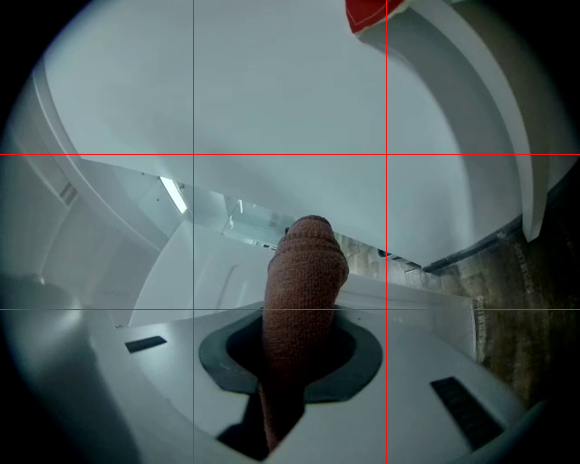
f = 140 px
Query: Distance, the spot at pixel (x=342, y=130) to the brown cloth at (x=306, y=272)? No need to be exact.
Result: Roughly 20 cm.
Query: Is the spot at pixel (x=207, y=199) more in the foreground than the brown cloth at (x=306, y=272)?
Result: no
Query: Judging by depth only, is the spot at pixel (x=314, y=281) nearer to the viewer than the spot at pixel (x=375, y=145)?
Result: yes
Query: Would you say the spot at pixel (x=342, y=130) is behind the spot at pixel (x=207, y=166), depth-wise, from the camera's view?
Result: no
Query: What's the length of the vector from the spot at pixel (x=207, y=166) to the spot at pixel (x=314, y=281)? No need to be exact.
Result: About 34 cm, straight-line.
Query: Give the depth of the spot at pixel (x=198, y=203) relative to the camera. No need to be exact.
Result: It's 301 cm away.
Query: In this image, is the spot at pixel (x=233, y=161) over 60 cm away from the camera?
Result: no
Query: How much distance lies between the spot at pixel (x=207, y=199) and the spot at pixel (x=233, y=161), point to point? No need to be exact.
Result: Around 364 cm.
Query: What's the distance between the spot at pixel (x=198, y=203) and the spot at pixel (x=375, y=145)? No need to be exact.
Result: Approximately 384 cm.
